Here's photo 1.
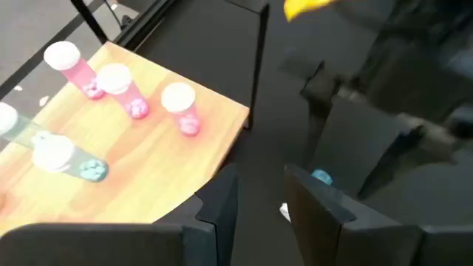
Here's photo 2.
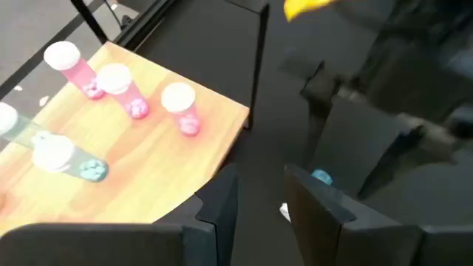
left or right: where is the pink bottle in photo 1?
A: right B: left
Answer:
B
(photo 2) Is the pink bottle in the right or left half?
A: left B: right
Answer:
A
